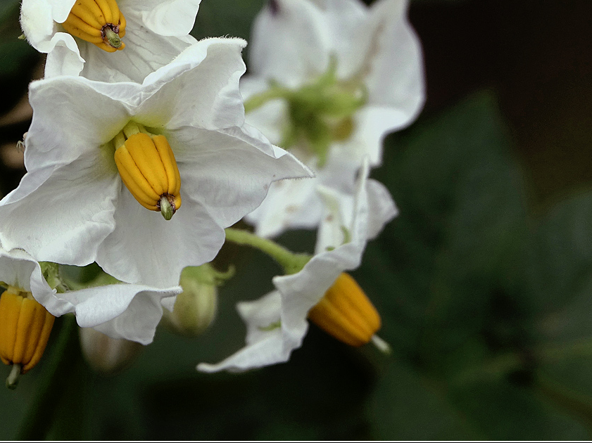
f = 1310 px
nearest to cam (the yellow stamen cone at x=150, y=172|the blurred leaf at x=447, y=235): The yellow stamen cone
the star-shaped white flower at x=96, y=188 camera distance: 12.0 cm
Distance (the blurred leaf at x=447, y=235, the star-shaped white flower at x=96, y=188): 7.5 cm
